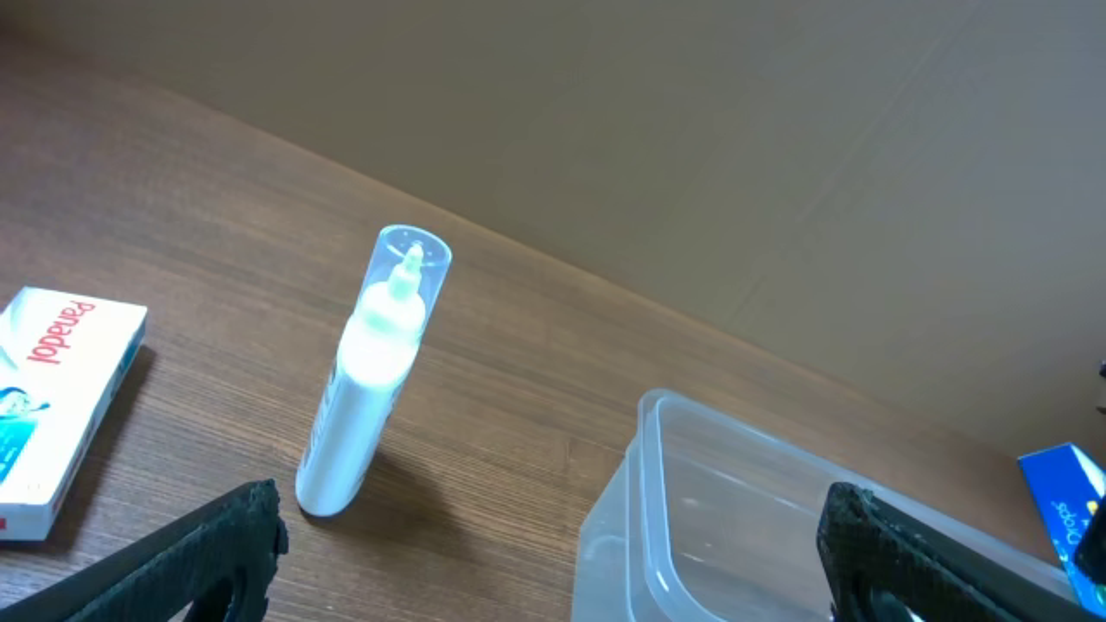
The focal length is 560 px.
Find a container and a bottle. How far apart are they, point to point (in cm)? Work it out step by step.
Container: at (697, 553), depth ≈ 33.2 cm
Bottle: at (408, 265), depth ≈ 22.1 cm
Offset in the image plane ≈ 21.6 cm
Depth offset = 33.2 − 22.1 = 11.1 cm
Total distance = √(offset in the image plane² + depth offset²) = √(21.6² + 11.1²) = 24.3 cm
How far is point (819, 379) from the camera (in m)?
0.67
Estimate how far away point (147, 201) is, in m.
0.39
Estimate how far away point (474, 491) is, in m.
0.31
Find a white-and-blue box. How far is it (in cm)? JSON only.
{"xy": [1065, 477], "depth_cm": 27.9}
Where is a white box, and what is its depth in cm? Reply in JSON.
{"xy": [71, 336], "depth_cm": 24.8}
